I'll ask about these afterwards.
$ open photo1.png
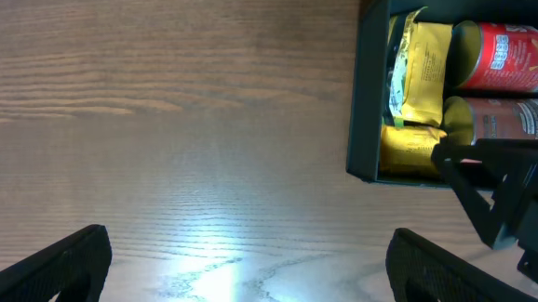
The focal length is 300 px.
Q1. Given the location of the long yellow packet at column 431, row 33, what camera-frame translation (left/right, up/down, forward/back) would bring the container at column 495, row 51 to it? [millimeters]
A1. 36 mm left, then 29 mm up, then 39 mm forward.

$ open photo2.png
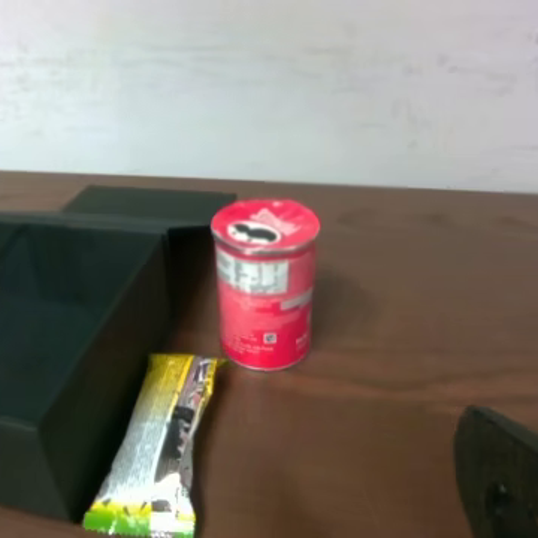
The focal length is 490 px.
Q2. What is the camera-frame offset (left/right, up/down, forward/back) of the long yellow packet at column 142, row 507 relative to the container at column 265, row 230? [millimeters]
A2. 70 mm left, then 147 mm down, then 64 mm back.

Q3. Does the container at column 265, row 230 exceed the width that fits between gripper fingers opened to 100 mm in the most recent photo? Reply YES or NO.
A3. NO.

